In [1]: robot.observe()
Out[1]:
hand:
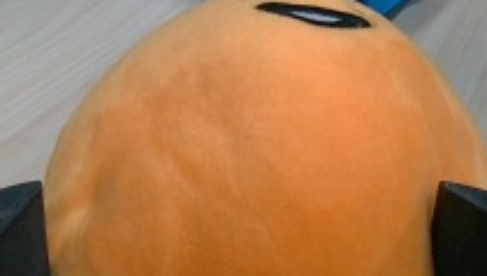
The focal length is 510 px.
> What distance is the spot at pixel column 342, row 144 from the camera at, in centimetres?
Roughly 8.8cm.
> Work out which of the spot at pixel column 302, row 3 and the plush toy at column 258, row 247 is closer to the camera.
the plush toy at column 258, row 247
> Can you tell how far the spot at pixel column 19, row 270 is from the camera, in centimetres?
7.7cm.
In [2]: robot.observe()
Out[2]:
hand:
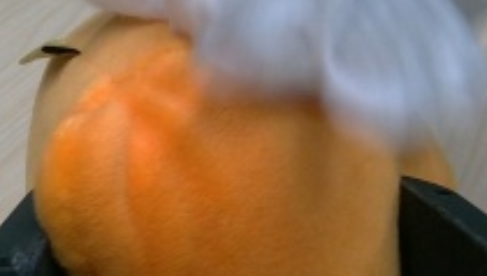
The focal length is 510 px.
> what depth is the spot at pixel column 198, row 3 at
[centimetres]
8.2cm.
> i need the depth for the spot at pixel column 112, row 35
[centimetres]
The spot at pixel column 112, row 35 sits about 8.0cm away.
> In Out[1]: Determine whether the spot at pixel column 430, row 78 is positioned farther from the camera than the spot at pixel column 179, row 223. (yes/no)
yes
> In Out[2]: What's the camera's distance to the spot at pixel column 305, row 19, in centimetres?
Looks like 7.9cm.
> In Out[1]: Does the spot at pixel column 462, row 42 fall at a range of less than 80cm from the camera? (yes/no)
yes
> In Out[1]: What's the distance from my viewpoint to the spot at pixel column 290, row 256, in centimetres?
8.1cm.
